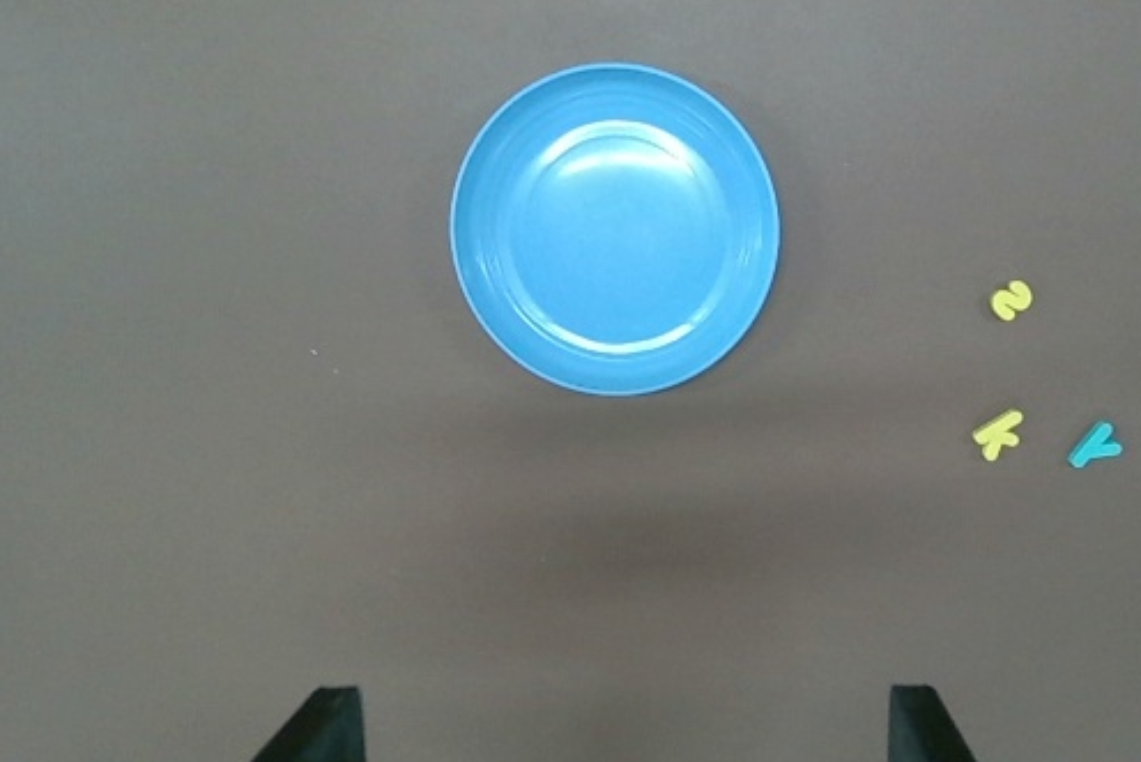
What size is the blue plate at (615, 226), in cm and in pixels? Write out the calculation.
Actual size: about 19.8 cm
Edge pixels: (615, 65), (615, 394)
Size in pixels = 394 - 65 = 329 px
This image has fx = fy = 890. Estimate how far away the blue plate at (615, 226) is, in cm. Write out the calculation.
Depth = focal length * actual size / size in pixels = 890 * 19.8 / 329 = 53.6 cm
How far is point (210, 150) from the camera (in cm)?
55.2
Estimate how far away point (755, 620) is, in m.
0.61
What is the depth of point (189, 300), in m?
0.57
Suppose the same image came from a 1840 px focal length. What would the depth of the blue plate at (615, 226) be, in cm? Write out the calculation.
Depth = focal length * actual size / size in pixels = 1840 * 19.8 / 329 = 110.7 cm
